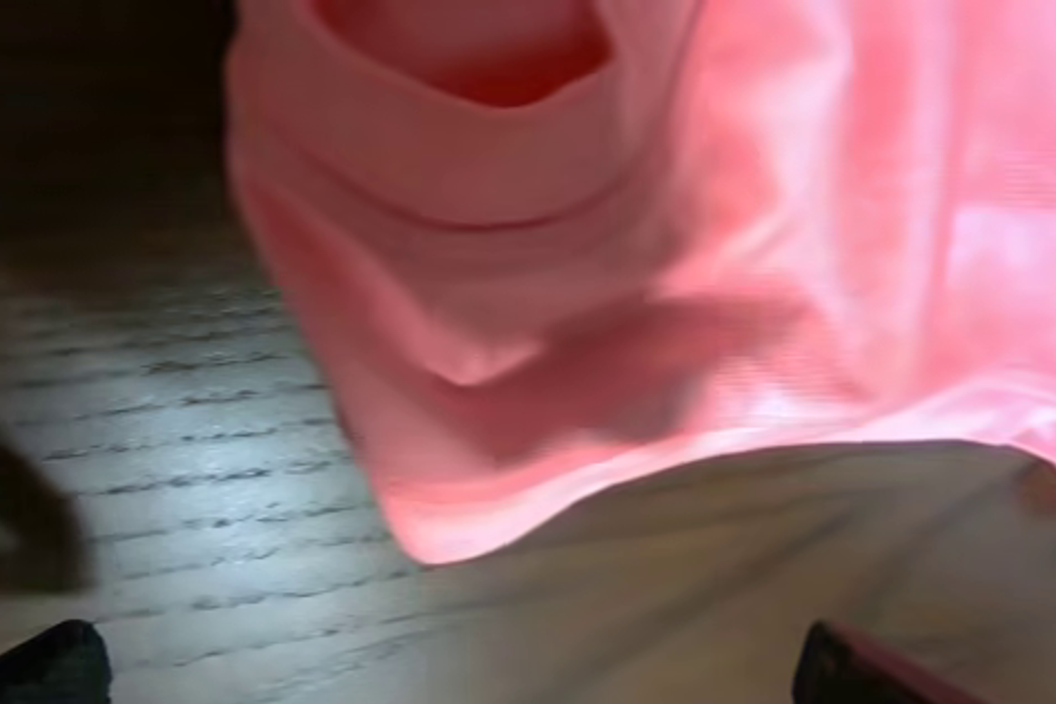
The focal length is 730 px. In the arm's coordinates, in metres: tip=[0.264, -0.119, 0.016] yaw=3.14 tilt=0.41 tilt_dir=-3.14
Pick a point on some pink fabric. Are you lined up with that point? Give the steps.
Pink fabric: pixel (689, 255)
Going straight down, the gripper lands at: (363, 535)
Offset right in the picture ≈ 0.052 m
Offset up in the picture ≈ 0.044 m
Picture right, in the arm's axes = (cos(yaw), sin(yaw)) = (cos(3.14), sin(3.14)) = (-1.000, 0.002)
Picture up, in the arm's axes = (-sin(yaw), cos(yaw)) = (-0.002, -1.000)
Move = offset right · picture right + offset up · picture up = 0.052 · (-1.000, 0.002) + 0.044 · (-0.002, -1.000) = (-0.052, -0.044) m
New position = tip + move = (0.264, -0.119) + (-0.052, -0.044) = (0.212, -0.163) m
Length of the move = √((-0.052)² + (-0.044)²) = 0.068 m
Lined up (within 0.02 m)? 0.068 ≥ 0.02, so no
